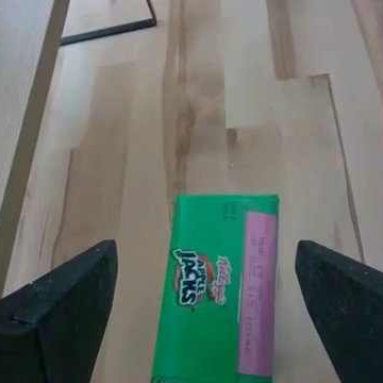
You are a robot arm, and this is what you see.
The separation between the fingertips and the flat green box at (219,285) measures 16 millimetres.
